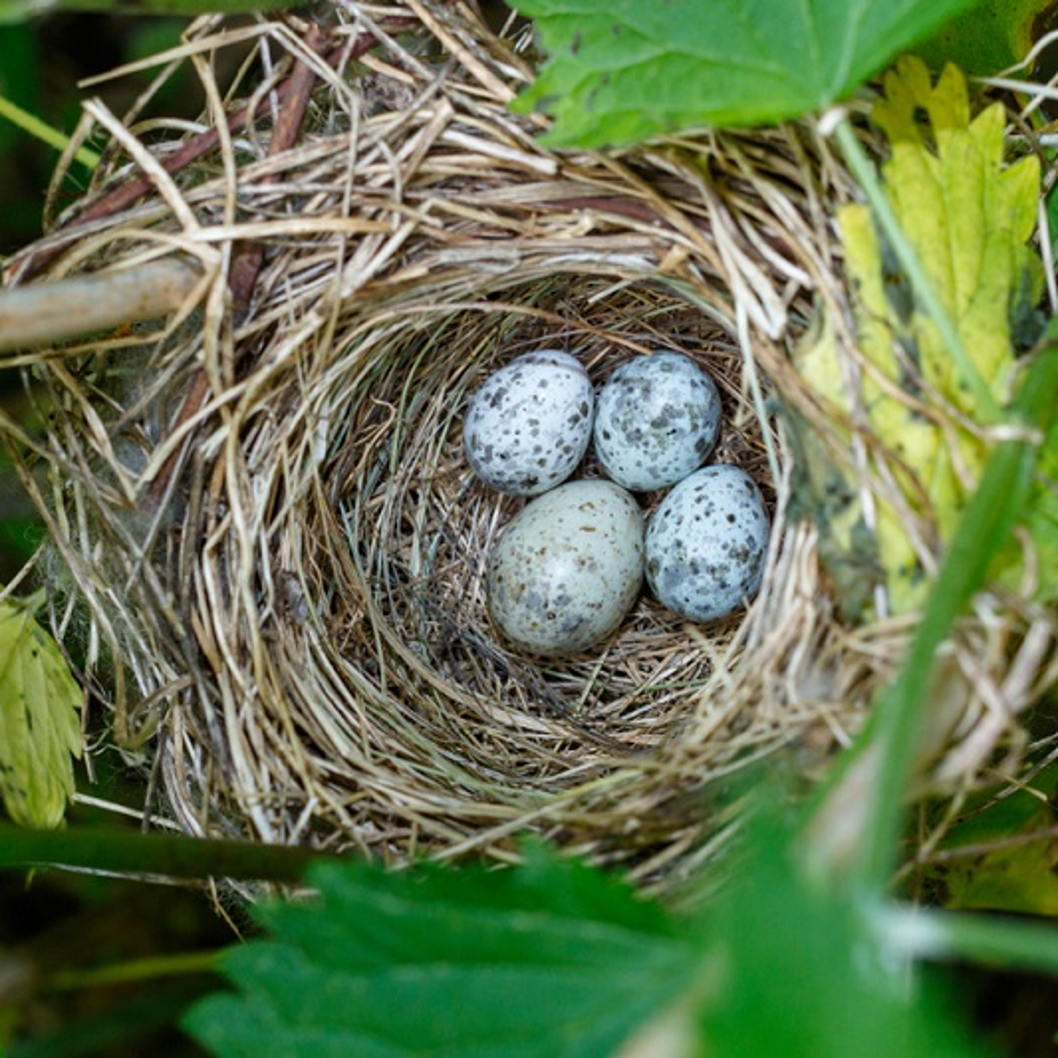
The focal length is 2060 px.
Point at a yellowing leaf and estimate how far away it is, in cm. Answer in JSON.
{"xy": [908, 348], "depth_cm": 21.6}
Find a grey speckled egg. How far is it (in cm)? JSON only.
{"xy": [566, 568], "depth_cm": 28.4}
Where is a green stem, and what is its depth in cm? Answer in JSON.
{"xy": [999, 497], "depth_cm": 20.2}
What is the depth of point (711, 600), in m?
0.278
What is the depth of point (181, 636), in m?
0.247
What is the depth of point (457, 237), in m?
0.245
